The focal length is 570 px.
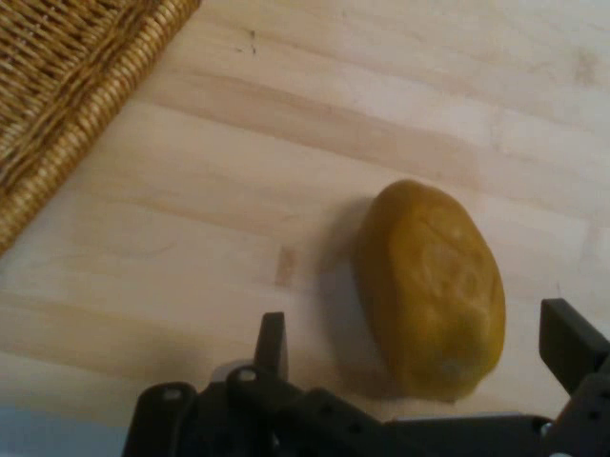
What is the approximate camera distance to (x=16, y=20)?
23.9 centimetres

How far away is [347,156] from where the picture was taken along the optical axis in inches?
10.98

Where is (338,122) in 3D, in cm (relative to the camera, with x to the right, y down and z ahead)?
(1.6, -5.2, 28.1)

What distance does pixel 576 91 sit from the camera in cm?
30.9

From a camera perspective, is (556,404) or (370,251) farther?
(556,404)

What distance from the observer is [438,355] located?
0.711 feet

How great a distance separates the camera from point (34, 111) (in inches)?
9.20

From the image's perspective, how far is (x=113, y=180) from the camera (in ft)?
0.841

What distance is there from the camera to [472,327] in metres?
0.214

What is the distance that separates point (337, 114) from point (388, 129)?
26 mm

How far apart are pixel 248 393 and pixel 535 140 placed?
0.771ft

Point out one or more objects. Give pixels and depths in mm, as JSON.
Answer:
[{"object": "potato", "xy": [434, 285], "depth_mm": 216}]

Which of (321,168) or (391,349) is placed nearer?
(391,349)

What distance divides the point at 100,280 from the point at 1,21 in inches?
4.46

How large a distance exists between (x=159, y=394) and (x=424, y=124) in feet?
0.692

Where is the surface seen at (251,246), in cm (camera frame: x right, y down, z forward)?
(-2.5, 0.8, 26.3)

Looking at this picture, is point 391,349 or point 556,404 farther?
point 556,404

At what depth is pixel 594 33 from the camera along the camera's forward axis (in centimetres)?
31.7
